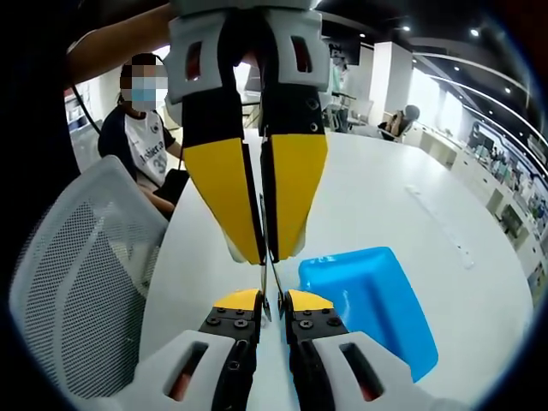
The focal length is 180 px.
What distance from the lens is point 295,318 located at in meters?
0.07

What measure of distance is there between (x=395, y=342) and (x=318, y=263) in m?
0.15

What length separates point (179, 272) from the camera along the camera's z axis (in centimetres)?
20.9

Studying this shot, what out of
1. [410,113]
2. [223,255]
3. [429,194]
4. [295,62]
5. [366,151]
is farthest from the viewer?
[410,113]

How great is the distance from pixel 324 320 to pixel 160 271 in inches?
9.06

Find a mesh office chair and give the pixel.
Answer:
[86,283]

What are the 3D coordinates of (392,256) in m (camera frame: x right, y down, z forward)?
(0.141, 0.057, 0.181)

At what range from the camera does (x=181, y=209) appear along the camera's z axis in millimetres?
307

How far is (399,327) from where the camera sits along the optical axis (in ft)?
0.47

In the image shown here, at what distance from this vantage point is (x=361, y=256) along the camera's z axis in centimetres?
18.6

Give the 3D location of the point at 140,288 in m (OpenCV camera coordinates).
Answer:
(-0.196, 0.116, 0.191)

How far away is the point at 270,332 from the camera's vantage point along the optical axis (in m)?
0.16

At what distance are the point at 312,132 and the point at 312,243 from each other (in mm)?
222

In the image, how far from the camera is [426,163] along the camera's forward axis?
62.5 cm

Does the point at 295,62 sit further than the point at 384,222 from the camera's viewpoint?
No

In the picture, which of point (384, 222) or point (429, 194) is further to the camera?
point (429, 194)

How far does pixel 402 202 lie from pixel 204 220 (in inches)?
16.83

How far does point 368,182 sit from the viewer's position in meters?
0.41
